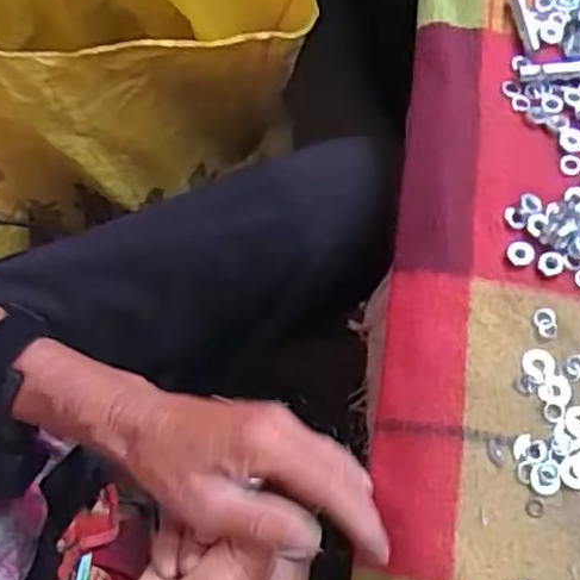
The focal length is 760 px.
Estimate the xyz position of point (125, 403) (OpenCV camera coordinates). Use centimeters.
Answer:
(-8.3, 5.8, 38.5)

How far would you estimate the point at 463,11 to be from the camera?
0.515 m

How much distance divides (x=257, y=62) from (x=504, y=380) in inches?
12.96

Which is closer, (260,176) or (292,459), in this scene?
(292,459)

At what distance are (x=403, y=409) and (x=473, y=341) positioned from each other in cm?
5.5

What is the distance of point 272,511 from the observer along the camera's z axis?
0.340m

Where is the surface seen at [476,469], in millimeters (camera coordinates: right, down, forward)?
(99, 96, 398)

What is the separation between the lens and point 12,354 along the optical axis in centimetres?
38.9

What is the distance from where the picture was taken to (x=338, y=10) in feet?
2.231

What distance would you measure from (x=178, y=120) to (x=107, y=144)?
0.072 meters

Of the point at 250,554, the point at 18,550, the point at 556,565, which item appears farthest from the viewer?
the point at 18,550

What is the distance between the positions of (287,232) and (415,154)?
0.305 feet

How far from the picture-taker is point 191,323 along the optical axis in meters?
0.507

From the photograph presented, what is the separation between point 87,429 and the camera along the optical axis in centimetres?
37.6

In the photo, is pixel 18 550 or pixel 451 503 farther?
pixel 18 550

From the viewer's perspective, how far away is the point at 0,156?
623 mm

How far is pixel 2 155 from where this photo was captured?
2.045 feet

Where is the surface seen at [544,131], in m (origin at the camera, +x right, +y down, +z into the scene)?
(0.157, -0.096, 0.478)

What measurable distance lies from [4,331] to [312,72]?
457mm

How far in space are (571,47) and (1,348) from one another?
1.293ft

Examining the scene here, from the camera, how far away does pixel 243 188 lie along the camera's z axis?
533 mm

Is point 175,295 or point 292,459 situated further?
point 175,295

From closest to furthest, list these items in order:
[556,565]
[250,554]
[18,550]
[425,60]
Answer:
1. [250,554]
2. [556,565]
3. [18,550]
4. [425,60]
